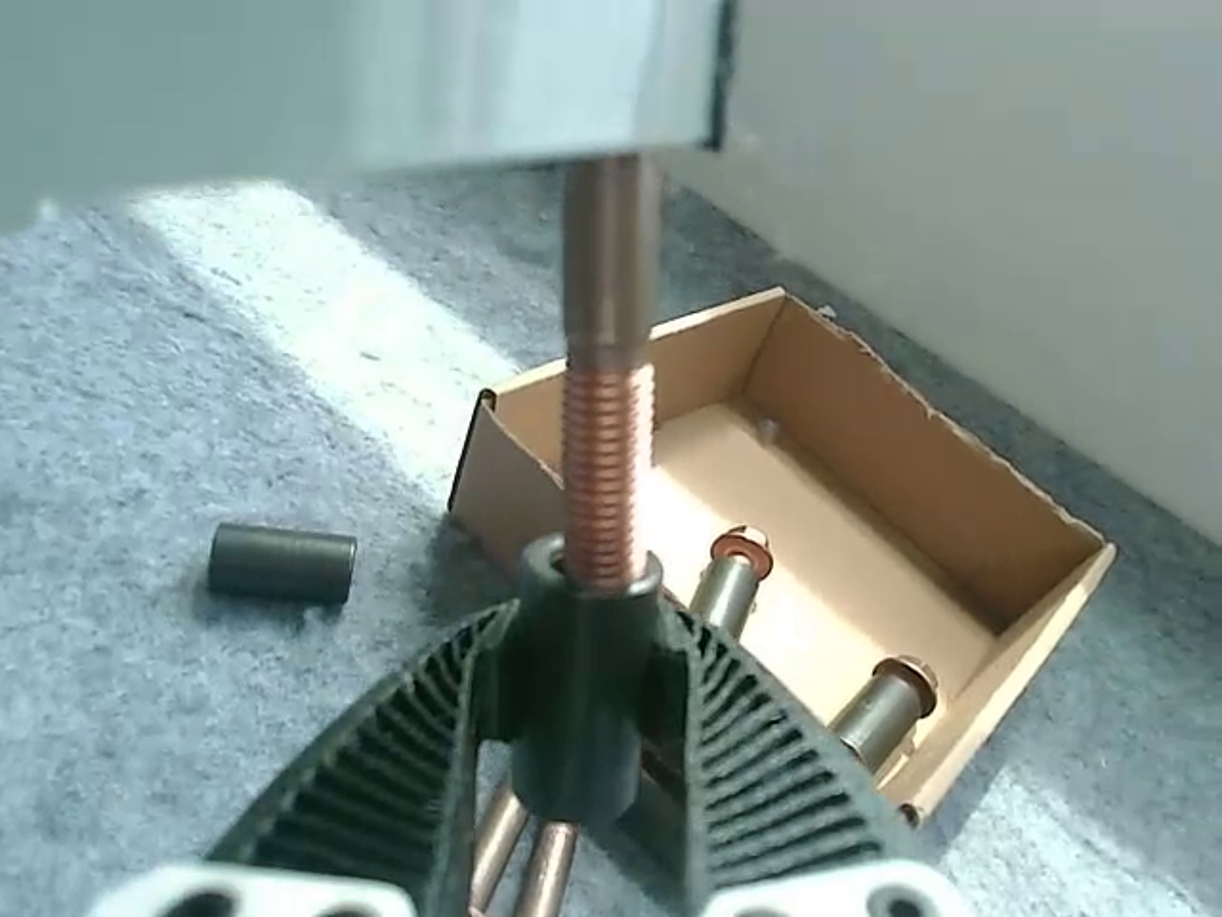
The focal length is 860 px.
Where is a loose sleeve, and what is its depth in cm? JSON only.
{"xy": [285, 562], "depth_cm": 22.1}
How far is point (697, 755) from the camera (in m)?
0.09
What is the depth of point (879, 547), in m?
0.33
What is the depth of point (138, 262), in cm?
30.3
